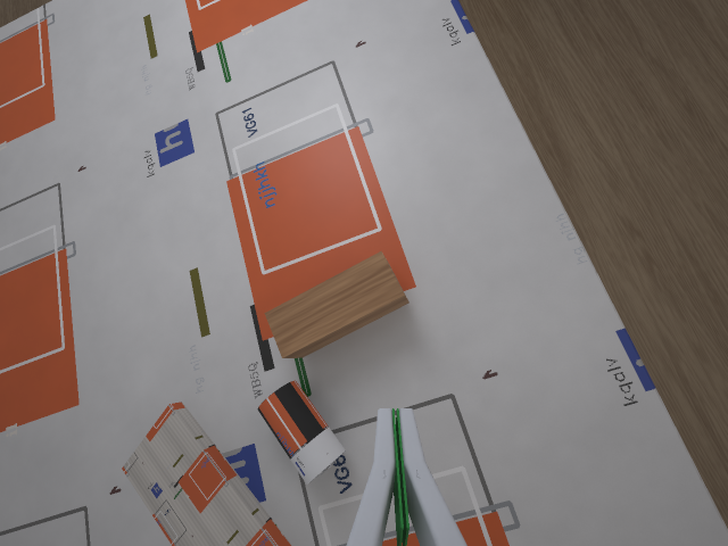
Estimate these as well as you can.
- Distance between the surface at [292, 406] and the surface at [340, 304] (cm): 7.8 cm
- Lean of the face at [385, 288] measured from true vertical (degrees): 90°
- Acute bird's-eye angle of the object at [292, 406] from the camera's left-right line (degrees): 50°
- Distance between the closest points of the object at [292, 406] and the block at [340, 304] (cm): 1.6 cm
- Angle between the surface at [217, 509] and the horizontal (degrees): 12°
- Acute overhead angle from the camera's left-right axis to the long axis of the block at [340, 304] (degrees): 26°
